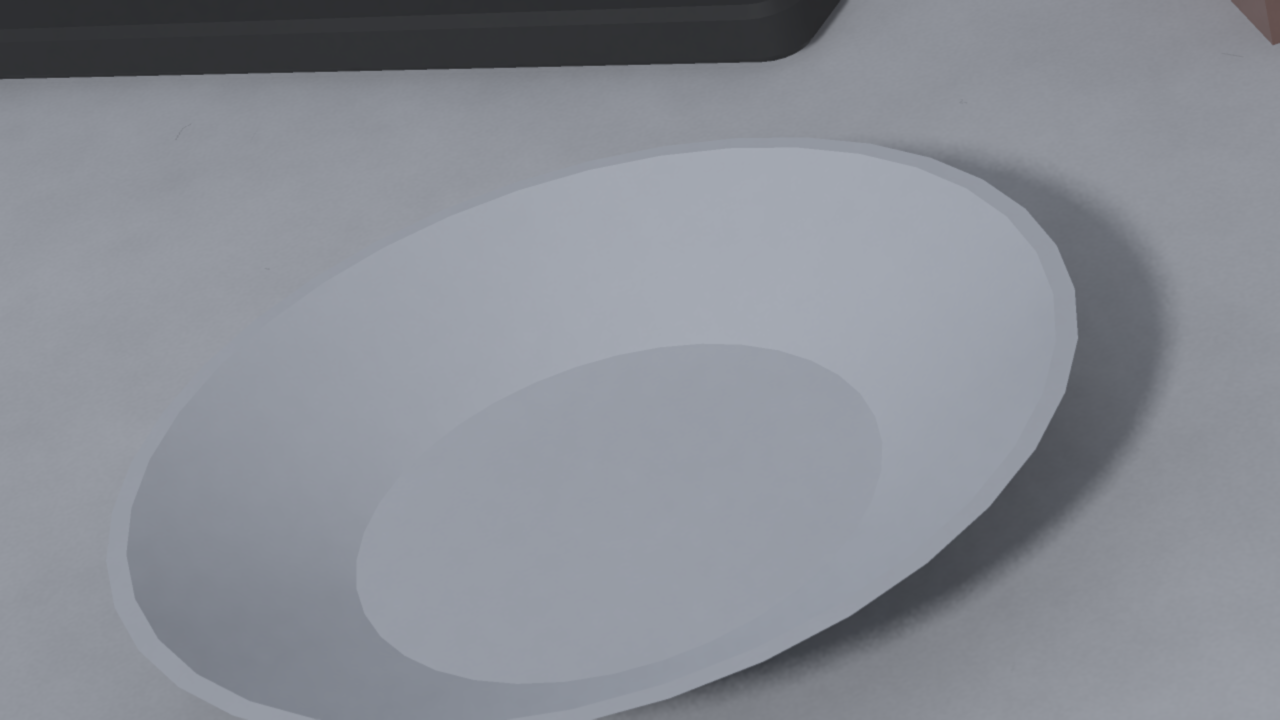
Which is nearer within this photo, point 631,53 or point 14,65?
point 631,53

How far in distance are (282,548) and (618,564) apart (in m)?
0.052

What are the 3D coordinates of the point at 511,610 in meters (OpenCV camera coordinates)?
(-0.018, 0.035, 0.415)

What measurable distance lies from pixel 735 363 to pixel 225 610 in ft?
0.289

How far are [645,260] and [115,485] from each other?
3.68 inches

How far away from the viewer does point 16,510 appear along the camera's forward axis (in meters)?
0.482

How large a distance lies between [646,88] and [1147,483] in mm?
168

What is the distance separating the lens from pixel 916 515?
393mm

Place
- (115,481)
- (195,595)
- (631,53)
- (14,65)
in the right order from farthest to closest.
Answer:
(14,65)
(631,53)
(115,481)
(195,595)

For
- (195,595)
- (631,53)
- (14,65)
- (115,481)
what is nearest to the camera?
(195,595)

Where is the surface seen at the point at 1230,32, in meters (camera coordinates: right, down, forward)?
(0.100, -0.055, 0.503)

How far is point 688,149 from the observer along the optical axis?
1.557ft

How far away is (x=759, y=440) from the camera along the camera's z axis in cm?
43.3

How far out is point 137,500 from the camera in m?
0.432

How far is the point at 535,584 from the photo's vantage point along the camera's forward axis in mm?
419

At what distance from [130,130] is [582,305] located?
15.8 cm

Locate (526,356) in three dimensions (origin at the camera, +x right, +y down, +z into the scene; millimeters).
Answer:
(-18, -1, 466)

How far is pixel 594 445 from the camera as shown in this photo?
44.4cm

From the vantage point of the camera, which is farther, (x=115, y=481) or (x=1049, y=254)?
(x=115, y=481)

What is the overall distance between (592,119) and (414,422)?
0.101 metres

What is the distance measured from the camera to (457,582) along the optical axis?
0.424 meters

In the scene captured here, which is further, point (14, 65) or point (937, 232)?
point (14, 65)

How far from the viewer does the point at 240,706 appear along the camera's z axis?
0.383 metres
